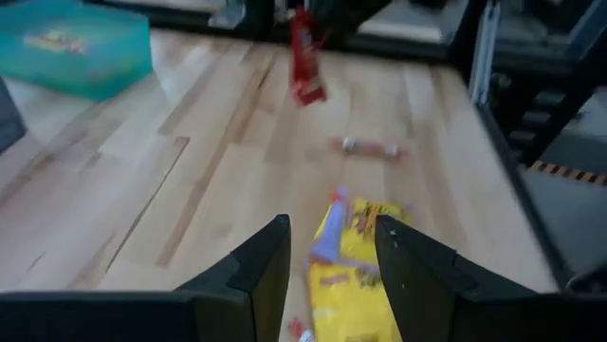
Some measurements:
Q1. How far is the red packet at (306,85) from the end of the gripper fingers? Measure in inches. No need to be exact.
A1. Approx. 7 inches

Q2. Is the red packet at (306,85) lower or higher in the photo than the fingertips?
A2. Higher

